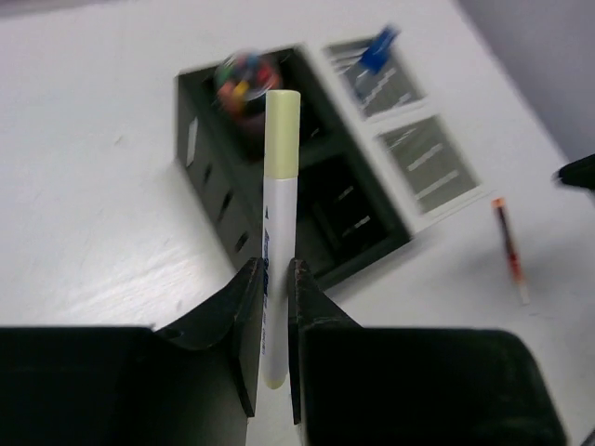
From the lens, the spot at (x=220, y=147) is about 25.8 cm away.
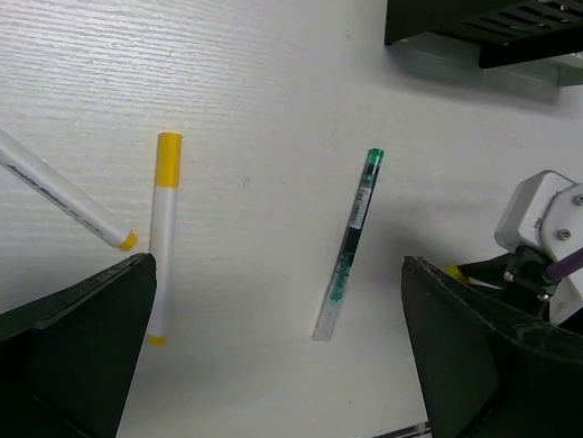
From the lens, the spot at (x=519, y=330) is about 8.2 cm away.
